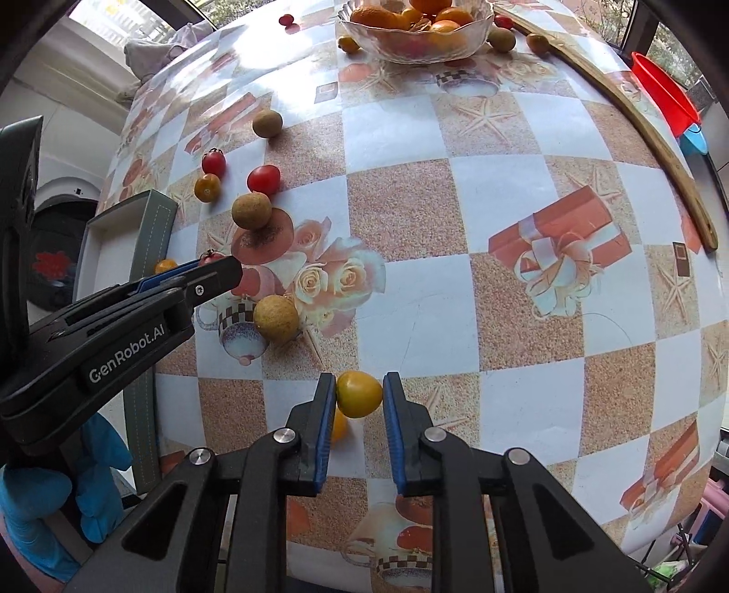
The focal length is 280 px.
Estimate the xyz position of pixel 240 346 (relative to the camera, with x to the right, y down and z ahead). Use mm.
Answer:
(-79, 23, 177)

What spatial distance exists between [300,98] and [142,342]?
8.83 inches

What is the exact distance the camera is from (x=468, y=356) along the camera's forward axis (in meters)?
0.138

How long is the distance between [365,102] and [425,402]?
0.207m

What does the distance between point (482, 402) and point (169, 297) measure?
0.149 meters

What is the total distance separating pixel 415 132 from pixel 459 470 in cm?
18.4

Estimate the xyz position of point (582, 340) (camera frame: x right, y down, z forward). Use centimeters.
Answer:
(12.6, 1.6, 11.9)

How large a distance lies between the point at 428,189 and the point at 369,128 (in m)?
0.065

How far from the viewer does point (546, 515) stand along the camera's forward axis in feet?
0.142

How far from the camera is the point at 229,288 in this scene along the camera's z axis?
0.471 ft

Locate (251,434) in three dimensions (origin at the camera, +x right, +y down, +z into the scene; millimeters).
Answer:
(-73, 85, 171)

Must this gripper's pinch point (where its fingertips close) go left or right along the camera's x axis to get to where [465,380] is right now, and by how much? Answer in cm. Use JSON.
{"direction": "right", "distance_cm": 5.6}

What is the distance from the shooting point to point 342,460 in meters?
0.151

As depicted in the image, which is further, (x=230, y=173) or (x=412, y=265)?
(x=230, y=173)

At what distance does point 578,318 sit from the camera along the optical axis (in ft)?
0.395

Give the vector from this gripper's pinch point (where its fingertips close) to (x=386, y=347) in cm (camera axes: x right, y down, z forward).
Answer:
(1.5, -1.7, 2.1)

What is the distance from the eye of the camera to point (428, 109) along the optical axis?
15.3 centimetres

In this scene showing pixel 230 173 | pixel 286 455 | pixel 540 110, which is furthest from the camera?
pixel 230 173

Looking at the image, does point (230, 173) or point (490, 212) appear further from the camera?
point (230, 173)

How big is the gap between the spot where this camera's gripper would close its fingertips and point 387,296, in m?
0.053

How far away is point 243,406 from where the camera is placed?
0.174 m

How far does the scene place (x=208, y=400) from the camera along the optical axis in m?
0.184

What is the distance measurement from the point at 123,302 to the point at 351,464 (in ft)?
0.477

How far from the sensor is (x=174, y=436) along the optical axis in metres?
0.194

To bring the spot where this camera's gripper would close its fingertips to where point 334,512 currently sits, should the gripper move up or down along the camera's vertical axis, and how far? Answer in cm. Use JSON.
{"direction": "down", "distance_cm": 9.4}

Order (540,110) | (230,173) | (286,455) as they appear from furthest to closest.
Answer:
(230,173)
(540,110)
(286,455)

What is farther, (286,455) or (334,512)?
(334,512)
